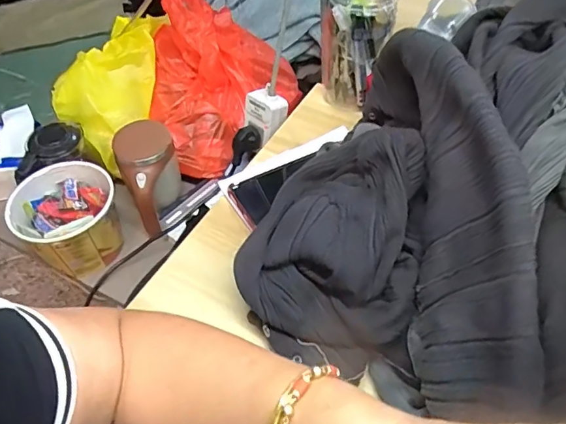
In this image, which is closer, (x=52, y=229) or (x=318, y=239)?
(x=318, y=239)

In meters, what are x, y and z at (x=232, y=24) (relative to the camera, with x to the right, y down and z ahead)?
(-0.083, -0.305, 0.793)

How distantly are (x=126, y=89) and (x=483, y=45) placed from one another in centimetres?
55.5

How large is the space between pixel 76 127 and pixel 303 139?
381mm

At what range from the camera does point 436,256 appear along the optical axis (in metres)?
0.382

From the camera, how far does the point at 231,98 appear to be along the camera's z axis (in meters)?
0.827

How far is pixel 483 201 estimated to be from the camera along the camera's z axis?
35.5 cm

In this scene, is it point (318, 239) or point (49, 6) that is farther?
point (49, 6)

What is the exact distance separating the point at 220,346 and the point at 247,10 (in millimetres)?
835

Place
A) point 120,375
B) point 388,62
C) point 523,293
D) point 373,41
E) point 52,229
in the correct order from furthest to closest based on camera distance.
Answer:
point 52,229 > point 373,41 > point 388,62 > point 523,293 > point 120,375

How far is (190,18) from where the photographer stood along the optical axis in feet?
2.535

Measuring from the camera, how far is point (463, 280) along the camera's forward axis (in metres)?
0.361

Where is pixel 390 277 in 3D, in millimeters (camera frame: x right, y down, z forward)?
(88, 54, 404)

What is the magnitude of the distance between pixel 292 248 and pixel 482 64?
0.236 meters

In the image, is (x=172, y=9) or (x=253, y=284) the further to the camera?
(x=172, y=9)

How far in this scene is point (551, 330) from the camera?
33.5cm

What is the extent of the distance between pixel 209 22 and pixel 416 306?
0.579 m

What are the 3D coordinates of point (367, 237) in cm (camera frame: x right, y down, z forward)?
(6.9, 2.1, 40.2)

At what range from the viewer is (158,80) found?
2.652 ft

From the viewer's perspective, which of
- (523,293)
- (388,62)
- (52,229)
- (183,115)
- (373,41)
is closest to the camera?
(523,293)

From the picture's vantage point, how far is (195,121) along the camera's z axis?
31.26 inches

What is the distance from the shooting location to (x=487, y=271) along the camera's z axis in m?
0.343

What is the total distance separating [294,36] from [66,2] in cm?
164.4
